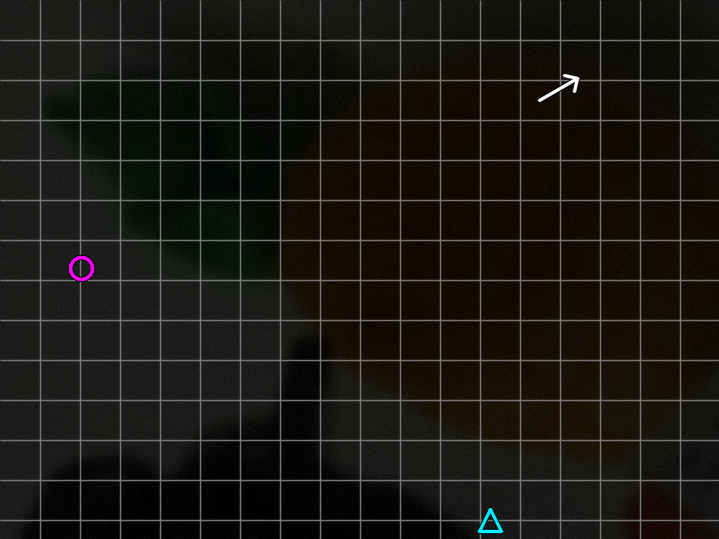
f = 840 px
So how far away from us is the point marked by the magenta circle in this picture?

0.297 metres

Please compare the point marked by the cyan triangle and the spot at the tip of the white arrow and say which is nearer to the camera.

the spot at the tip of the white arrow

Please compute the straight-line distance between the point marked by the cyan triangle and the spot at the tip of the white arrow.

0.198 metres

